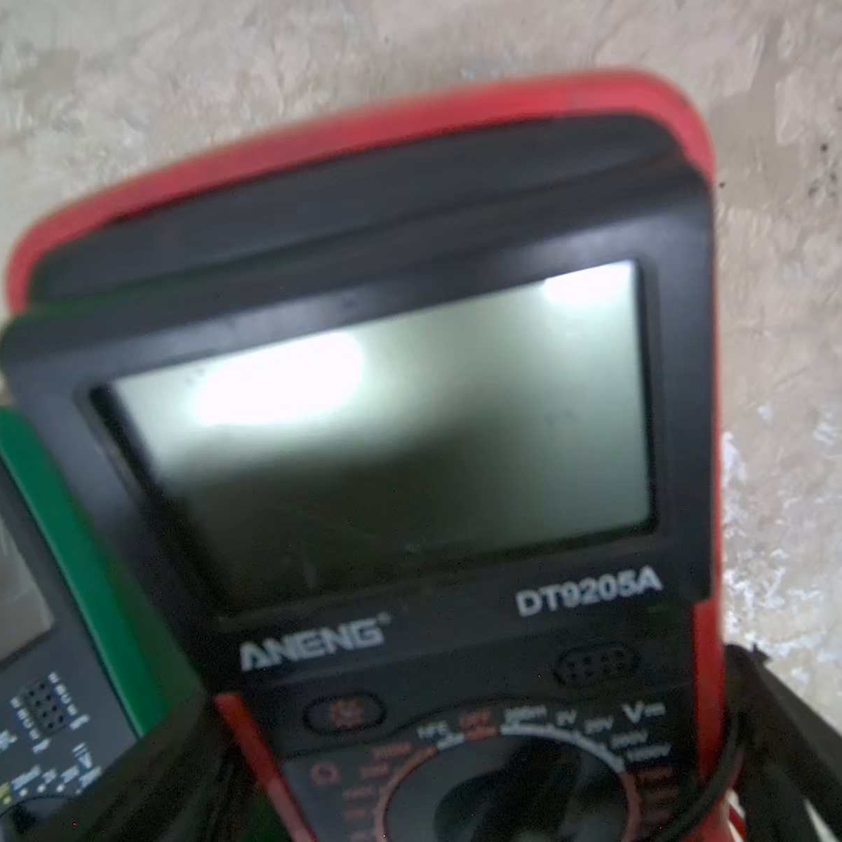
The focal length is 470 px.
Reading this image like a line of English text, which would you reach first, the green multimeter at 5,662 or the red ANENG multimeter at 356,352? The green multimeter
If the camera were centred on the red ANENG multimeter at 356,352 and should pan to centre the green multimeter at 5,662, which pan direction would be an error, left or right? Right
